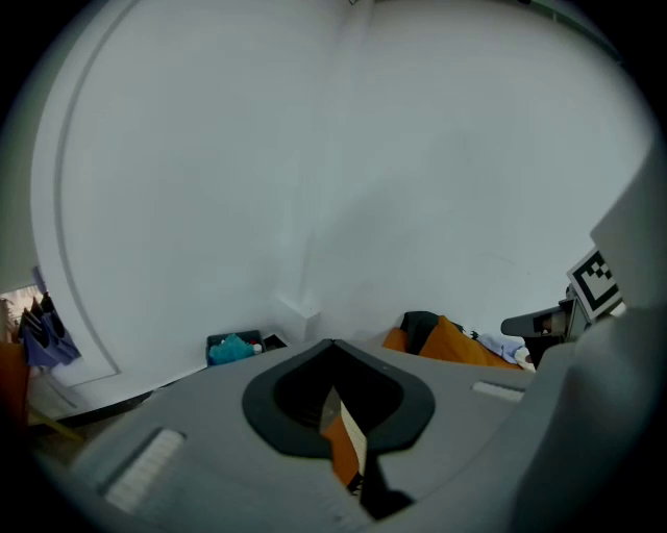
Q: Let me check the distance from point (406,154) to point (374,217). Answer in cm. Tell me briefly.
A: Straight line: 28 centimeters.
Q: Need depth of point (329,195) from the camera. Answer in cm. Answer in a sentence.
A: Point (329,195) sits about 71 centimeters away.
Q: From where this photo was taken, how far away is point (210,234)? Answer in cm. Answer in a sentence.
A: That's 48 centimeters.
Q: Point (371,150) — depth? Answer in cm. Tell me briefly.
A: About 56 centimeters.
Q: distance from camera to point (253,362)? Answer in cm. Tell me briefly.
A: Looks like 7 centimeters.
